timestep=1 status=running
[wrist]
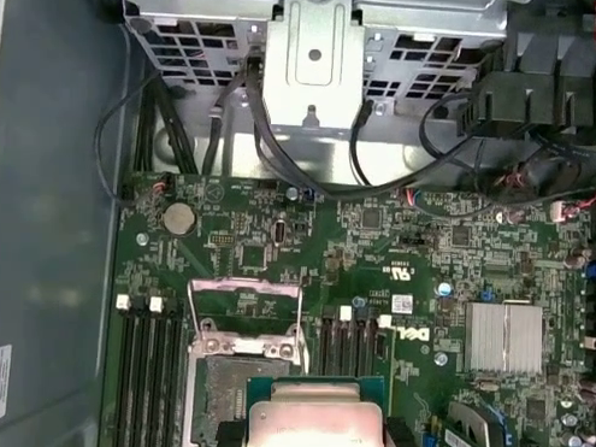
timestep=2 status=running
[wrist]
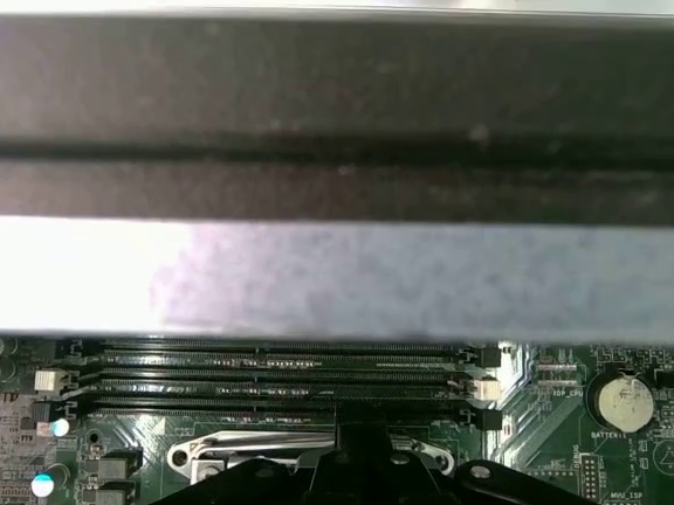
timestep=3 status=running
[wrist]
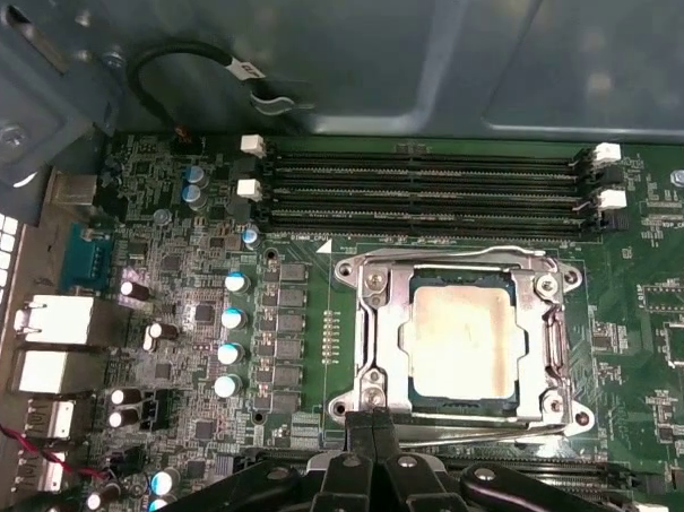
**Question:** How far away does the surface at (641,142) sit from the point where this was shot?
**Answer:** Its depth is about 20.1 cm.

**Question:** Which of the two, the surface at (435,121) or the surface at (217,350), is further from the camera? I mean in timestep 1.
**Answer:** It's the surface at (435,121).

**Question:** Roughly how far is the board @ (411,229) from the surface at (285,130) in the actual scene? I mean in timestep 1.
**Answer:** That's roughly 11.5 cm.

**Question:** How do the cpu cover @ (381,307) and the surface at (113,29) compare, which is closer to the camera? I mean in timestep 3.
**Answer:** Closer: the surface at (113,29)

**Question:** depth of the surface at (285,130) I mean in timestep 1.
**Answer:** The surface at (285,130) sits about 24.2 cm away.

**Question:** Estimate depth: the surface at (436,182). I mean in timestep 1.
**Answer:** 32.5 cm or so.

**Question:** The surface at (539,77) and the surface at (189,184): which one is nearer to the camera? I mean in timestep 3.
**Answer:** The surface at (539,77) is nearer the lens.

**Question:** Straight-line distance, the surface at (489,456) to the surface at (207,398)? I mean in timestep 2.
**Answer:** 10.5 cm or so.

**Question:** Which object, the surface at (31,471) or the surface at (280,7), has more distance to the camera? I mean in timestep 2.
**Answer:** The surface at (280,7) sits farther back.

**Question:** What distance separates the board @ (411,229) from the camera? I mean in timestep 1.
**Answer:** Somewhere near 31.0 cm.

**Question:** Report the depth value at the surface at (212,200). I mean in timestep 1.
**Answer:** Somewhere near 31.0 cm.

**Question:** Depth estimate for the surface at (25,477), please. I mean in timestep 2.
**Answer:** Approximately 16.5 cm.

